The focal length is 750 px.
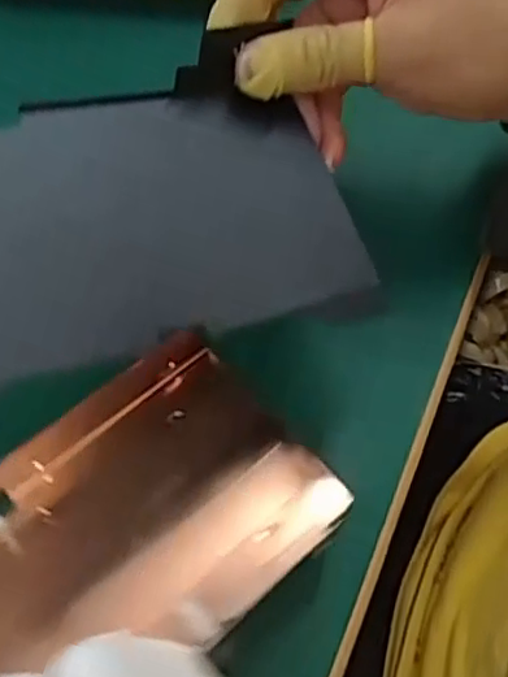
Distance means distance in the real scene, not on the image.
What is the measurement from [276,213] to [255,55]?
0.156 meters

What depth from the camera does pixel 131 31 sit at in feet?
1.170

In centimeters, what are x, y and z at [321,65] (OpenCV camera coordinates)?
(2.2, -8.9, 23.7)

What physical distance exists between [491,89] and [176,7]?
0.178 metres

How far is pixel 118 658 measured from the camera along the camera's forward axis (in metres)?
0.191

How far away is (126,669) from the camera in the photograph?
0.187m

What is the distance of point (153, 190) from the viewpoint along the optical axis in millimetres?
390

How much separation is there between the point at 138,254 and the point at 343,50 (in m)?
0.204

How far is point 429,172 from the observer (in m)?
0.311

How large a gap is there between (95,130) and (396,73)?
0.190 meters

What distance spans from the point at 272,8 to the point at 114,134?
0.518 ft

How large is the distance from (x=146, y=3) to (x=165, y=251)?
13.0cm

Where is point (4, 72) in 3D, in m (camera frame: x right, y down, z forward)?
(-0.127, -0.136, 0.363)

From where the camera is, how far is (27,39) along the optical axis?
14.17 inches

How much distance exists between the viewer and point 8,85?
0.366m

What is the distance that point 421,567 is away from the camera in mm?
390

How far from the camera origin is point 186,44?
35.7 centimetres

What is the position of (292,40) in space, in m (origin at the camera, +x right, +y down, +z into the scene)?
(0.013, -0.097, 0.235)
